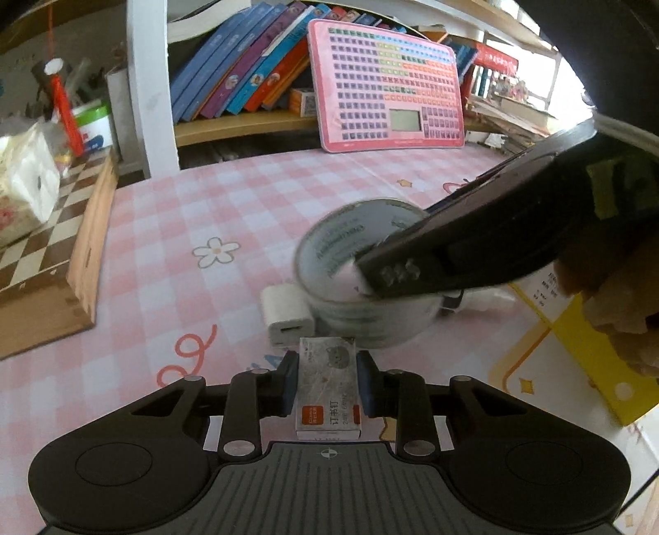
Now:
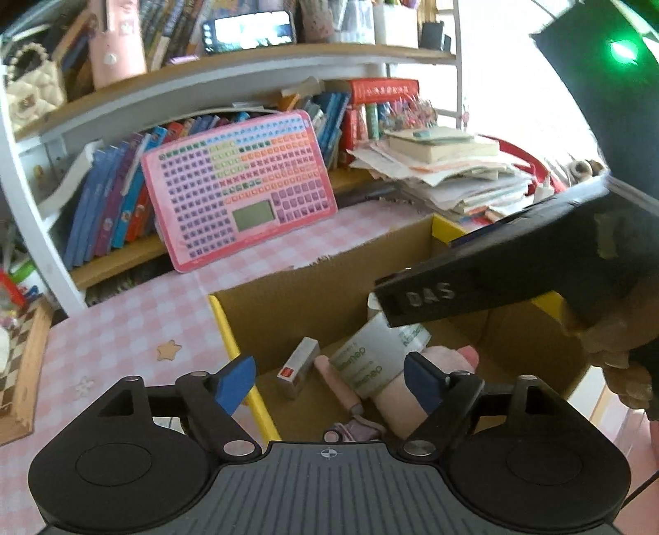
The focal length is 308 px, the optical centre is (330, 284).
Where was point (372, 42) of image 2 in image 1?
[514, 17]
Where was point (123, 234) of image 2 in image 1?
[245, 99]
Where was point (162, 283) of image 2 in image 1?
[305, 157]
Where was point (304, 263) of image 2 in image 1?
[463, 175]
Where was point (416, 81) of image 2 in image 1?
[517, 61]
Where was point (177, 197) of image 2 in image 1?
[341, 73]
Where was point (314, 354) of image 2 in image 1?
hidden
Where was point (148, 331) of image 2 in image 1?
[315, 195]
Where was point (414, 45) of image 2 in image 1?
[536, 32]
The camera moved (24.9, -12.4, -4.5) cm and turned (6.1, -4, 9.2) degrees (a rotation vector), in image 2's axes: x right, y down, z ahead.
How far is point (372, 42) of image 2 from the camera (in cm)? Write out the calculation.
Match in image 1: (514, 17)
Lens distortion: too large to triangulate
Depth by eye ≈ 45.2 cm
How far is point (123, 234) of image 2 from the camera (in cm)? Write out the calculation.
Match in image 1: (245, 99)
Lens distortion: too large to triangulate
Depth by eye ≈ 48.1 cm
